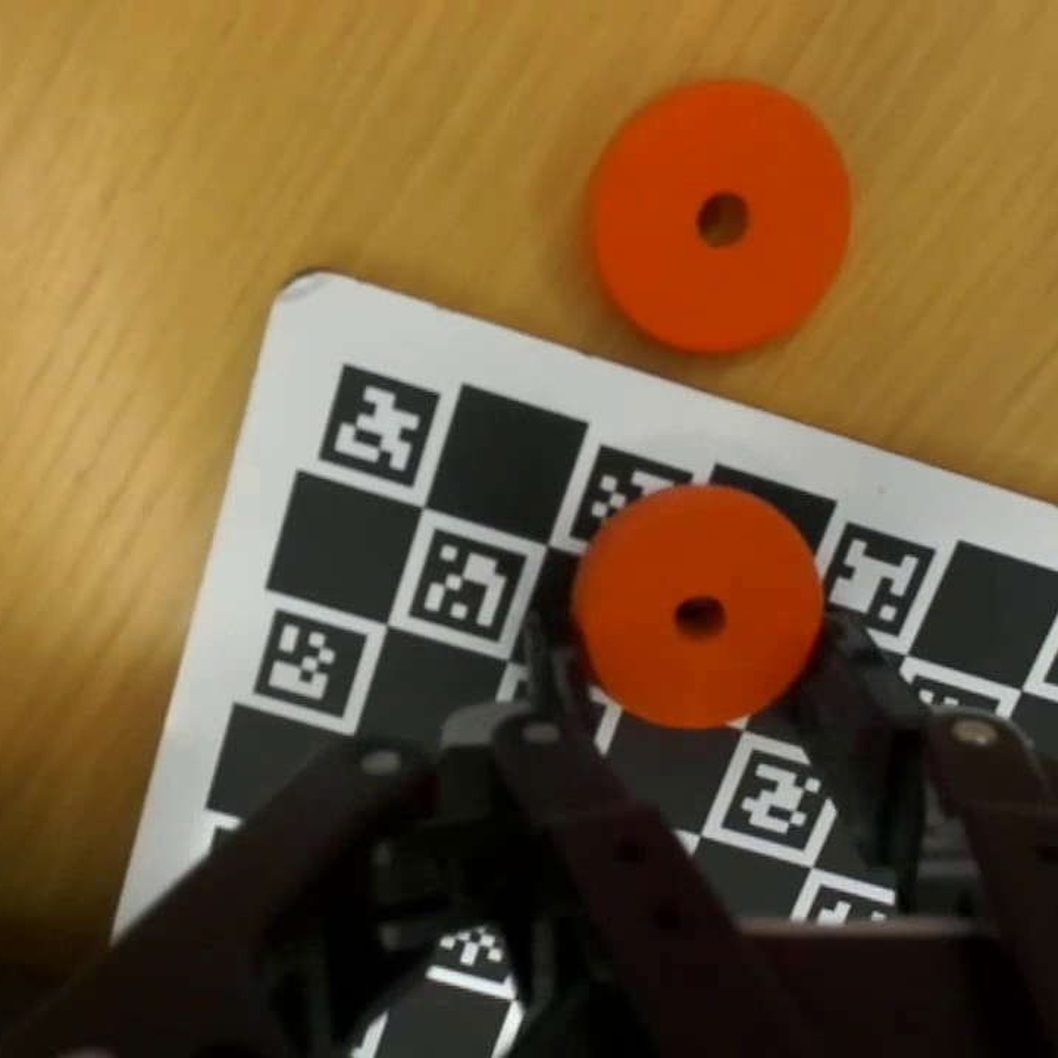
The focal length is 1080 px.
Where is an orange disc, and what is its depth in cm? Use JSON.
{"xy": [720, 178], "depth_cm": 14.7}
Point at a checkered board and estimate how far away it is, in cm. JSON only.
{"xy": [453, 443], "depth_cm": 16.2}
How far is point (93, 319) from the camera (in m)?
0.16
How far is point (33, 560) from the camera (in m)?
0.18
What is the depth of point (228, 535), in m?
0.17
